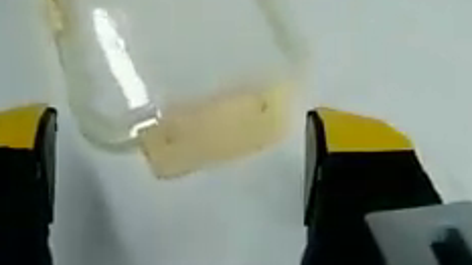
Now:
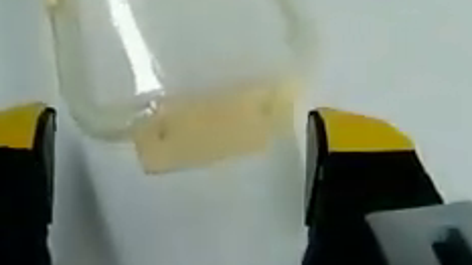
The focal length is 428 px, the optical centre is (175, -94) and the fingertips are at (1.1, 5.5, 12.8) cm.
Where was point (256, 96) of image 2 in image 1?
[254, 99]
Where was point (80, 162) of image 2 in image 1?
[88, 171]
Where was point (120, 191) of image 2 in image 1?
[128, 197]
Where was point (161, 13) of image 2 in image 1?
[157, 30]
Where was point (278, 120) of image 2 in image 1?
[277, 121]
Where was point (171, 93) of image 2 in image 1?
[174, 101]
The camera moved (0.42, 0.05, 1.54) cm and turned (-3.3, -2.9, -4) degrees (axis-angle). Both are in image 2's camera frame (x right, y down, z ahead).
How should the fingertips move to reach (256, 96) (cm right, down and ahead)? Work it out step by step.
Same point in image 1: (254, 99)
Lens distortion: too large to triangulate
Depth by eye: about 16.4 cm
Right of the camera: about 3.4 cm
Down from the camera: about 7.9 cm
Offset = (right, down, depth) - fingertips = (3.4, 7.9, 16.4) - (1.1, 5.5, 12.8) = (2.3, 2.4, 3.6) cm
Is that point where the fingertips would close? no
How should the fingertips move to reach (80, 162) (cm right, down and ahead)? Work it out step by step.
Same point in image 1: (88, 171)
Lens distortion: too large to triangulate
Depth by eye: about 14.4 cm
Right of the camera: about -3.8 cm
Down from the camera: about 10.1 cm
Offset = (right, down, depth) - fingertips = (-3.8, 10.1, 14.4) - (1.1, 5.5, 12.8) = (-4.9, 4.6, 1.6) cm
Is that point where the fingertips would close? no
